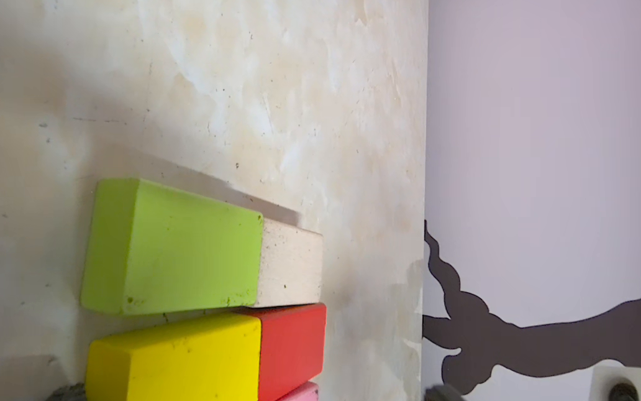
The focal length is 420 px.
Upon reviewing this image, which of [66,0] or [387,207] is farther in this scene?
[387,207]

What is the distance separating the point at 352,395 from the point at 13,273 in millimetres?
251

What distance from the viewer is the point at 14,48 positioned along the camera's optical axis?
7.1cm

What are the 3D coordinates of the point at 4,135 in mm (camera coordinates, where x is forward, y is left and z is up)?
(70, 61, 12)

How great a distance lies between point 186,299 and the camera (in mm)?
103

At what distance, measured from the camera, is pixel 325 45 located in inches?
8.70

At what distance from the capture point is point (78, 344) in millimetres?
89

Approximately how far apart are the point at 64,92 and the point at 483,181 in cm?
58.4

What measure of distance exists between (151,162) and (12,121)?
39 mm

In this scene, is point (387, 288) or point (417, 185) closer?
point (387, 288)

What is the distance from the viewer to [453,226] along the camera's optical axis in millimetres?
607

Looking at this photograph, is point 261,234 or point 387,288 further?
point 387,288

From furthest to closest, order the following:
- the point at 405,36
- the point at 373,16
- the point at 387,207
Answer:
the point at 405,36 > the point at 387,207 > the point at 373,16

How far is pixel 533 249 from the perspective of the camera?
0.575m

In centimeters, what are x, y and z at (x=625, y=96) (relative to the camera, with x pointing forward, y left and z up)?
(56.5, -35.6, 11.8)

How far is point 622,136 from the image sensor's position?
561 millimetres

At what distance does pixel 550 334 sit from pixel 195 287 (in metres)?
0.556

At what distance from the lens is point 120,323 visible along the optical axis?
100 mm

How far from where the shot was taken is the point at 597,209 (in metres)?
0.559

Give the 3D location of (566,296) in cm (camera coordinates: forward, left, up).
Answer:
(55.9, -28.2, -10.3)

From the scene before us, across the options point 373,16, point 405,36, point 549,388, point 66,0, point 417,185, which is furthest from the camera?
point 549,388

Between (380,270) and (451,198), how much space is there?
298 millimetres
